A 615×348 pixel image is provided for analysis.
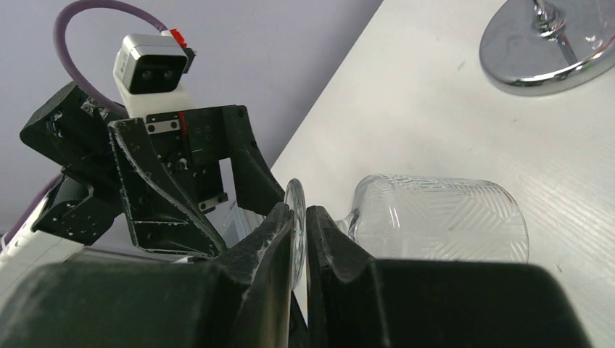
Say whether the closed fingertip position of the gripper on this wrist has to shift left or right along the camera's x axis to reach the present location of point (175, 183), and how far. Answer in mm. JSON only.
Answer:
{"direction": "left", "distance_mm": 93}

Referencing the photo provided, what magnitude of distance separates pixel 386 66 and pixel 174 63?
0.389 meters

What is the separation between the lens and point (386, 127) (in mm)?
491

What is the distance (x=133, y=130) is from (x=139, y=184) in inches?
1.58

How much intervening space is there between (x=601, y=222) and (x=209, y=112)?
354 mm

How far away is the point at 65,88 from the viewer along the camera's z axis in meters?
0.277

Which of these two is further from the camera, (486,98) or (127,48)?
(486,98)

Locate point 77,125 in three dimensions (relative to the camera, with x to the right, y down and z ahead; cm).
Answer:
(-19.9, -4.1, 27.2)

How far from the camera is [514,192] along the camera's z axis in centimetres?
32.0

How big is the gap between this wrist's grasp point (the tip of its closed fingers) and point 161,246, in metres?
0.145

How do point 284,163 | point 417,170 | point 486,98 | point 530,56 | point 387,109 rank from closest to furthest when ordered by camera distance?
1. point 530,56
2. point 486,98
3. point 417,170
4. point 387,109
5. point 284,163

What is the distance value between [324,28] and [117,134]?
0.546 metres

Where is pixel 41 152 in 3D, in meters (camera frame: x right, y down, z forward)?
(-0.242, -0.018, 0.284)

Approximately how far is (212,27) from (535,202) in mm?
572

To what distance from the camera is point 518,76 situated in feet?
1.114

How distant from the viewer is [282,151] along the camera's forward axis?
77.7 cm

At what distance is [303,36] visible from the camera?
64.9 cm

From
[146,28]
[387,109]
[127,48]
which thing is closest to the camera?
[127,48]

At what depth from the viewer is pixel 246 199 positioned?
0.978 feet

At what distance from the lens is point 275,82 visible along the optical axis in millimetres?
680

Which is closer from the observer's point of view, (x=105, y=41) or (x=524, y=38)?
(x=524, y=38)

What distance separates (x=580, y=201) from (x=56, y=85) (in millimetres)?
746

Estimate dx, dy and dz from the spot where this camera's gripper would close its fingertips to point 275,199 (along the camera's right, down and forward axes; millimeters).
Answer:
(-23, 5, 123)

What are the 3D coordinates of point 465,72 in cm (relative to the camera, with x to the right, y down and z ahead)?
(21.3, -13.4, 41.3)

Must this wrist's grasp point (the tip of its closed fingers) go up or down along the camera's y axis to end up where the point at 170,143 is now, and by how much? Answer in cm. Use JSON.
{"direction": "up", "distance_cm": 4.4}

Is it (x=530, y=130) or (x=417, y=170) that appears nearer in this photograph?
(x=530, y=130)

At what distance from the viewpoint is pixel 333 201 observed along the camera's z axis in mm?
531
